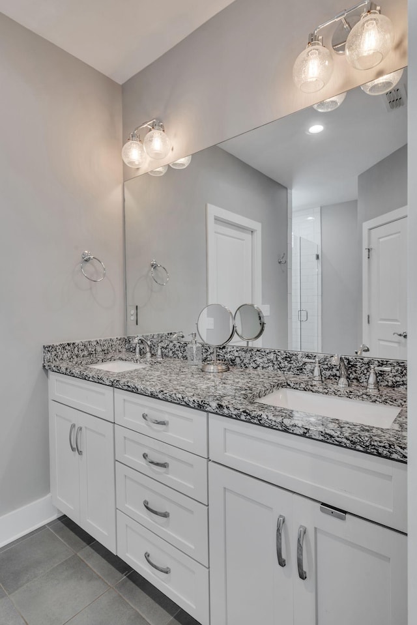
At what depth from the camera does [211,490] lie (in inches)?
43.2

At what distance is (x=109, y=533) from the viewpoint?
4.90 ft

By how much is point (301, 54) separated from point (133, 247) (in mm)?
1416

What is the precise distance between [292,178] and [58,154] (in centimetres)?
137

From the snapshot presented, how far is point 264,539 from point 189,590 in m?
0.44

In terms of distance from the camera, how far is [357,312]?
139 centimetres

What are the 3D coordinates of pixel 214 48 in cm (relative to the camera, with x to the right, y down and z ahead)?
(3, -138, 175)

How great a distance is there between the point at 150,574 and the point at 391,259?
1.54 m

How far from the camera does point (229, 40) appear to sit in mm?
1690

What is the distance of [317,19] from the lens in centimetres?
138

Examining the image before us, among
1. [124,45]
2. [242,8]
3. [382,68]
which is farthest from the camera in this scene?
[124,45]

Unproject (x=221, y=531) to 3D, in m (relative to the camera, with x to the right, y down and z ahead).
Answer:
(0.04, 0.70, 1.07)

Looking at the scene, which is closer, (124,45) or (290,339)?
(290,339)

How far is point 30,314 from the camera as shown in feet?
6.05

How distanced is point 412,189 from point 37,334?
1869mm

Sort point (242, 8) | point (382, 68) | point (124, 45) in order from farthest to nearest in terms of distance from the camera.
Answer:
point (124, 45), point (242, 8), point (382, 68)

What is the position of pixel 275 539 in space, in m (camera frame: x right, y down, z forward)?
(0.19, 0.65, 0.95)

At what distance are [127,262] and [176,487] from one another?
1.56m

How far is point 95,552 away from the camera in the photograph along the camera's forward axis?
1648mm

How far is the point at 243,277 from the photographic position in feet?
5.71

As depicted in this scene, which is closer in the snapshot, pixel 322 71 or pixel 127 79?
pixel 322 71

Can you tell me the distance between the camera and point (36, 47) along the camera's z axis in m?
1.86

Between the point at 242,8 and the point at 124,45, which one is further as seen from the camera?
the point at 124,45
